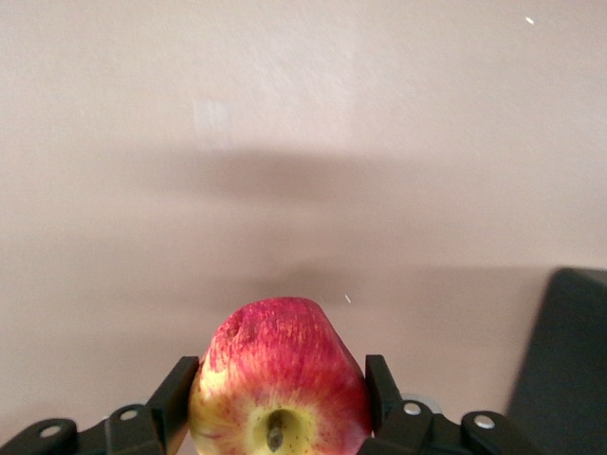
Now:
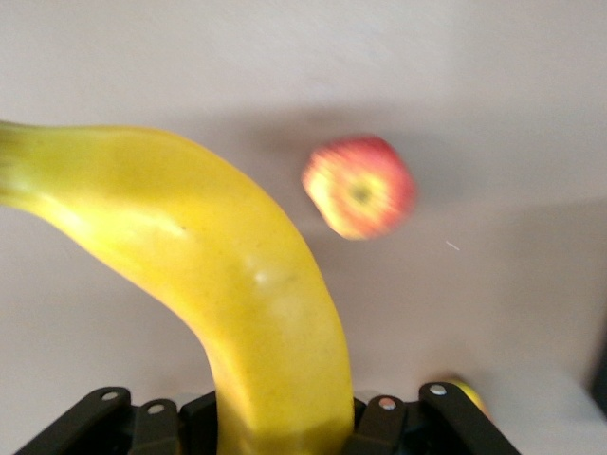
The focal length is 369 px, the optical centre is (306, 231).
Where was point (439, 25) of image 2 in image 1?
[337, 59]
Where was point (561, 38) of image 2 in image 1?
[459, 95]
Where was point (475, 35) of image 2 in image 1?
[374, 77]
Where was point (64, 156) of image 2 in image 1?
out of view
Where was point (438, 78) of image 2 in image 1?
[334, 114]
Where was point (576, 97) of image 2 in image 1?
[473, 157]
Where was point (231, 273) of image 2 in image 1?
out of view
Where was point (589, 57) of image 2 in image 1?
[485, 119]
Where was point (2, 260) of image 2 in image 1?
out of view
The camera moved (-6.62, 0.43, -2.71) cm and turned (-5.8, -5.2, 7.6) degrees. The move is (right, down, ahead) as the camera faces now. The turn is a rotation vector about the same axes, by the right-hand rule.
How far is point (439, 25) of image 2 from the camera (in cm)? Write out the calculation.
Match in image 1: (337, 59)
Lens distortion: small
With the camera's turn undone = (337, 59) rotated by (5.8, 5.2, -7.6) degrees = (346, 4)
Parallax in x = 346 - 439 = -93 px
Pixels from centre = 346 - 306 = 40 px
Depth = (focal length · move right - pixels from centre · move ahead) / parallax = (369 · (-6.62) - 40 · (-2.71)) / (-93) = (-2442.78 - (-108.4)) / (-93) = -2334.38 / (-93) = 25.1 cm
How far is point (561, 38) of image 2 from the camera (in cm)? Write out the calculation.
Match in image 1: (459, 95)
Lens distortion: small
With the camera's turn undone = (459, 95) rotated by (5.8, 5.2, -7.6) degrees = (484, 20)
Parallax in x = 484 - 561 = -77 px
Pixels from centre = 484 - 306 = 178 px
Depth = (focal length · move right - pixels from centre · move ahead) / parallax = (369 · (-6.62) - 178 · (-2.71)) / (-77) = (-2442.78 - (-482.38)) / (-77) = -1960.4 / (-77) = 25.5 cm
